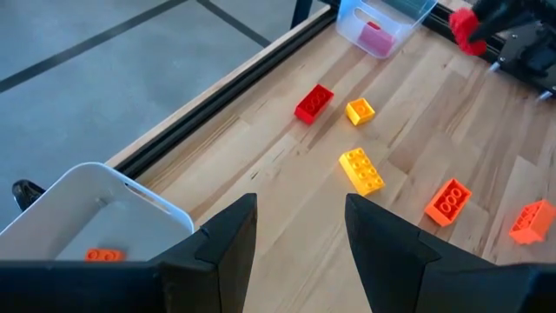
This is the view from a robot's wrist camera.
(1) How much do the fingers need to go left or right to get in line with the orange block @ (x=445, y=207)? I need it in millimetres.
Solution: right by 214 mm
(2) Tell me how the hand must move, in its own frame, to be at the orange brick @ (x=97, y=255). I need it in millimetres.
Solution: left by 203 mm, down by 140 mm, forward by 144 mm
(3) In the photo, does the red block @ (x=311, y=105) appear to the left of the hand? Write 1 for yes and 0 for no.
Solution: 0
(4) which way to nudge the arm for the yellow-orange block @ (x=367, y=182), left or right
Solution: right
(5) Suppose you drive the end effector forward by 200 mm. Would you still come up short of the yellow-orange block @ (x=367, y=182)? Write 1 for yes and 0 for no.
Solution: 1
